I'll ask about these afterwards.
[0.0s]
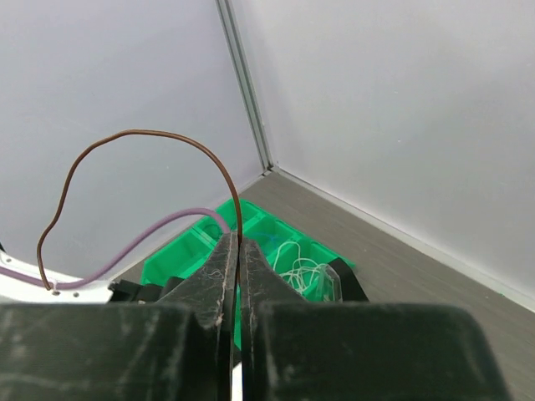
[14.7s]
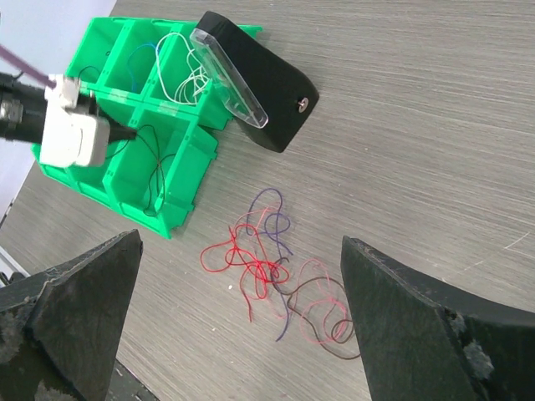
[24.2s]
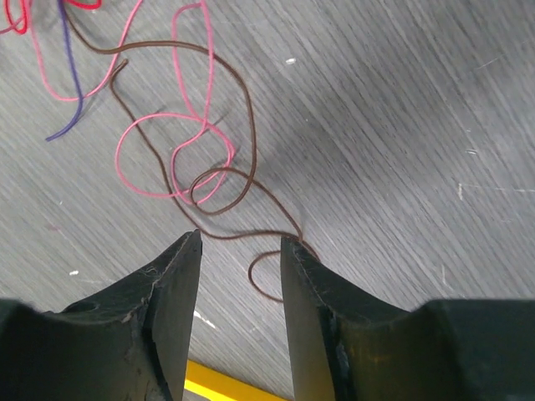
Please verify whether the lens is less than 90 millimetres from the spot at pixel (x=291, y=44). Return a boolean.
False

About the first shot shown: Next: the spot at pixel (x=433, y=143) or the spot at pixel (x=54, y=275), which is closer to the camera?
The spot at pixel (x=54, y=275).

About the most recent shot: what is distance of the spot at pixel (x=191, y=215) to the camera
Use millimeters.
199 millimetres.

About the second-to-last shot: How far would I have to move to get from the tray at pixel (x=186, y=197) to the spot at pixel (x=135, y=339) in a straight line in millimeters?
235 millimetres.

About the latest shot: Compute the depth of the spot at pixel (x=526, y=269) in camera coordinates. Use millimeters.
180 millimetres.

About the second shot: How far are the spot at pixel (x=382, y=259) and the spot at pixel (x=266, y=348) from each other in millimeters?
388 millimetres.

